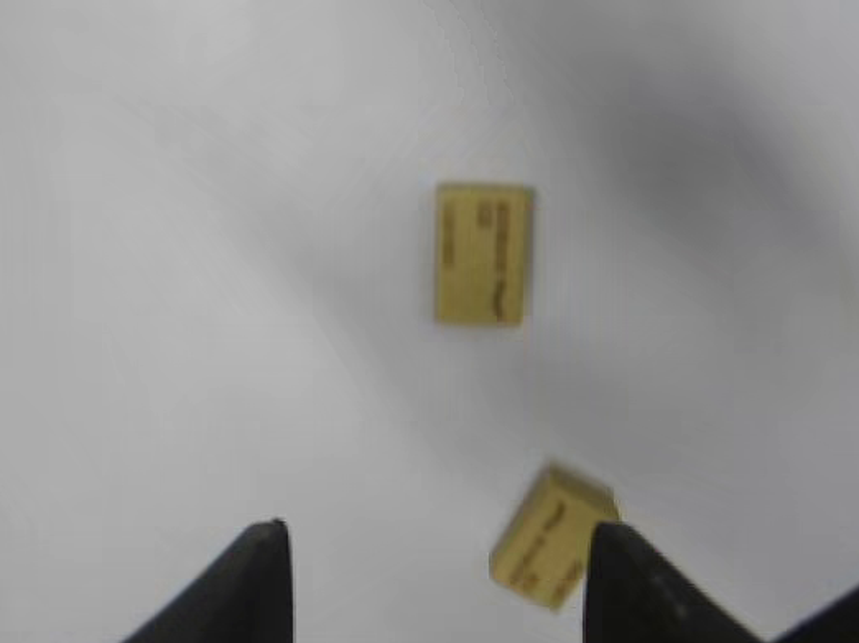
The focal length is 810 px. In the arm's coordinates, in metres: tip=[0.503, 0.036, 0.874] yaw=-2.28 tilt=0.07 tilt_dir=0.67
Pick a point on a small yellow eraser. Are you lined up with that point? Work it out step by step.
Small yellow eraser: pixel (481, 217)
Spot straight below the gripper: (455, 369)
Gap right in the picture ≈ 0.005 m
Gap up in the picture ≈ 0.041 m
Picture right, in the arm's axes = (cos(yaw), sin(yaw)) = (cos(-2.28), sin(-2.28)) = (-0.651, -0.759)
Picture up, in the arm's axes = (-sin(yaw), cos(yaw)) = (0.759, -0.651)
Move = gap right × picture right + gap up × picture up = 0.005 × (-0.651, -0.759) + 0.041 × (0.759, -0.651) = (0.028, -0.030) m
New position = tip + move = (0.503, 0.036) + (0.028, -0.030) = (0.531, 0.006) m
Distance to move = √(0.028² + (-0.030)²) = 0.041 m
Lined up (within 0.02 m)? 0.041 ≥ 0.02, so no
